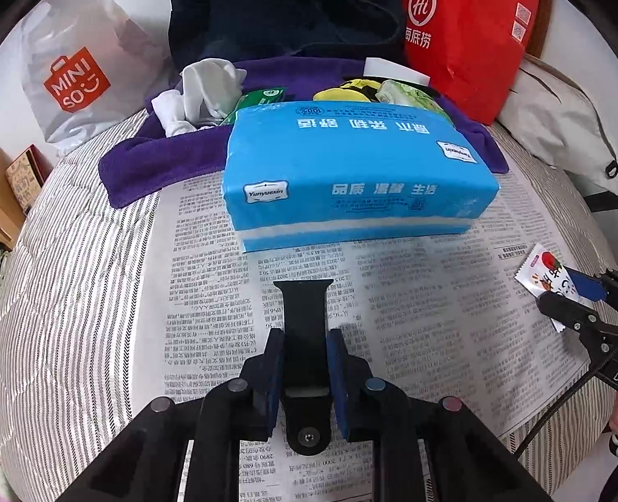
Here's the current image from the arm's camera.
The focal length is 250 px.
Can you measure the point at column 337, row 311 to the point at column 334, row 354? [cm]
3.6 centimeters
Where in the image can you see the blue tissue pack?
column 356, row 173
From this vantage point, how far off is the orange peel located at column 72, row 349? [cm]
I don't see an orange peel.
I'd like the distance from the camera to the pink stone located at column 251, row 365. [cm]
I can't spot any pink stone.
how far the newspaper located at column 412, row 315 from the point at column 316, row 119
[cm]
12.1 centimeters
